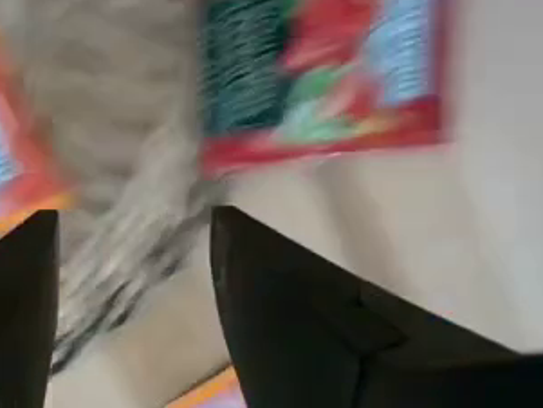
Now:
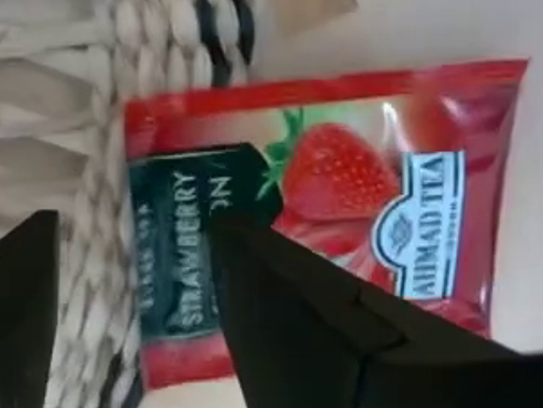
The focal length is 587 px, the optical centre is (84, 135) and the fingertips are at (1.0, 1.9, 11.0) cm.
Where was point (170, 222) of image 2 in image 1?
[231, 36]
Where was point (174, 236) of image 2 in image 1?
[234, 47]
